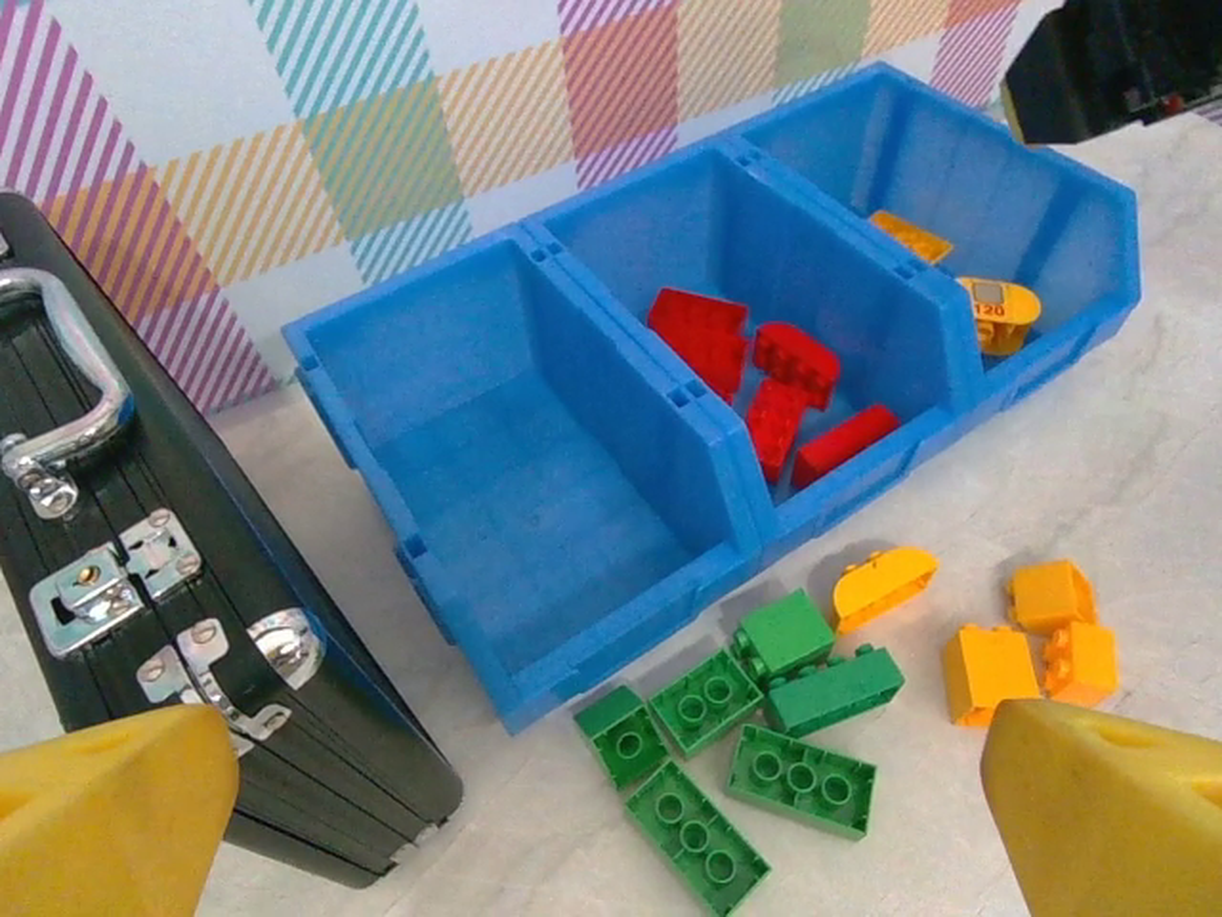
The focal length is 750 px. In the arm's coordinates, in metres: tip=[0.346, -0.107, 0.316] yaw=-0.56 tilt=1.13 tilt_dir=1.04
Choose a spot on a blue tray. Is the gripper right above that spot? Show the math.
Blue tray: pixel (569, 491)
Where the gripper would land: below the image
Gap right in the image ≈ -0.036 m
Gap up in the image ≈ 0.249 m
Image right, in the arm's axes = (cos(yaw), sin(yaw)) = (cos(-0.56), sin(-0.56)) = (0.847, -0.531)
Image up, in the arm's axes = (-sin(yaw), cos(yaw)) = (0.531, 0.847)
Move = gap right · image right + gap up · image up = -0.036 · (0.847, -0.531) + 0.249 · (0.531, 0.847) = (0.102, 0.230) m
New position = tip + move = (0.346, -0.107) + (0.102, 0.230) = (0.448, 0.123) m
Distance to move = √(0.102² + 0.230²) = 0.252 m
Lined up (within 0.02 m)? 0.252 ≥ 0.02, so no
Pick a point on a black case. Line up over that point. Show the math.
Black case: pixel (167, 591)
Where the gripper would land: below the image
Gap right in the image ≈ -0.123 m
Gap up in the image ≈ 0.069 m
Image right, in the arm's axes = (cos(yaw), sin(yaw)) = (cos(-0.56), sin(-0.56)) = (0.847, -0.531)
Image up, in the arm's axes = (-sin(yaw), cos(yaw)) = (0.531, 0.847)
Move = gap right · image right + gap up · image up = -0.123 · (0.847, -0.531) + 0.069 · (0.531, 0.847) = (-0.068, 0.124) m
New position = tip + move = (0.346, -0.107) + (-0.068, 0.124) = (0.278, 0.017) m
Distance to move = √((-0.068)² + 0.124²) = 0.141 m
Lined up before moving (within 0.02 m)? 0.141 ≥ 0.02, so no
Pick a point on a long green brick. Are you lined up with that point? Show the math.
Long green brick: pixel (816, 698)
Where the gripper would land: below the image
Gap right in the image ≈ 0.086 m
Gap up in the image ≈ 0.104 m
Image right, in the arm's axes = (cos(yaw), sin(yaw)) = (cos(-0.56), sin(-0.56)) = (0.847, -0.531)
Image up, in the arm's axes = (-sin(yaw), cos(yaw)) = (0.531, 0.847)
Move = gap right · image right + gap up · image up = 0.086 · (0.847, -0.531) + 0.104 · (0.531, 0.847) = (0.128, 0.042) m
New position = tip + move = (0.346, -0.107) + (0.128, 0.042) = (0.474, -0.065) m
Distance to move = √(0.128² + 0.042²) = 0.135 m
Lined up (within 0.02 m)? 0.135 ≥ 0.02, so no
